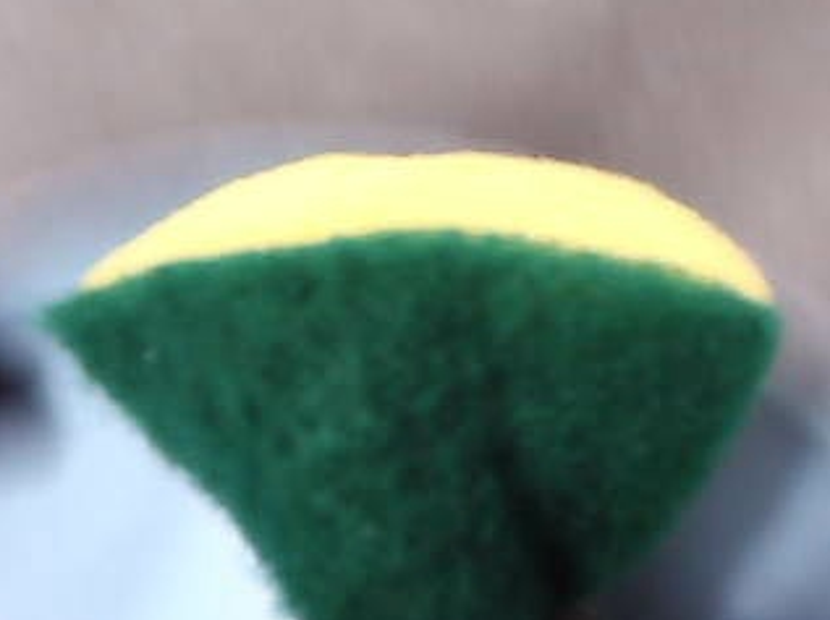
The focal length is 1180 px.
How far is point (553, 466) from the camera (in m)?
0.09
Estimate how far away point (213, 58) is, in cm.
43.9
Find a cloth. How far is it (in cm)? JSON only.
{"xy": [430, 435], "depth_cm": 8.7}
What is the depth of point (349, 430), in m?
0.09
